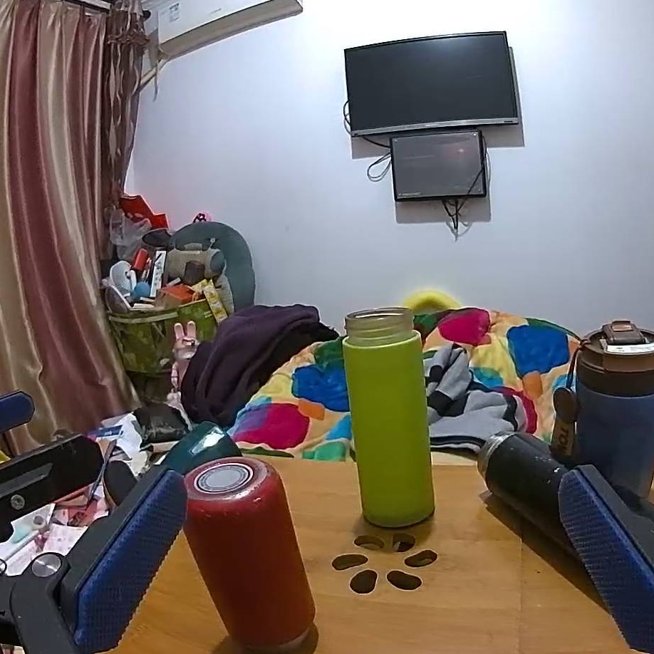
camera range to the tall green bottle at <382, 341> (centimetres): 33
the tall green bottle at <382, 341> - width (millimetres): 60
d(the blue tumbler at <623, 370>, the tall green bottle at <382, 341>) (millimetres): 181
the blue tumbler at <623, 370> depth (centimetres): 28
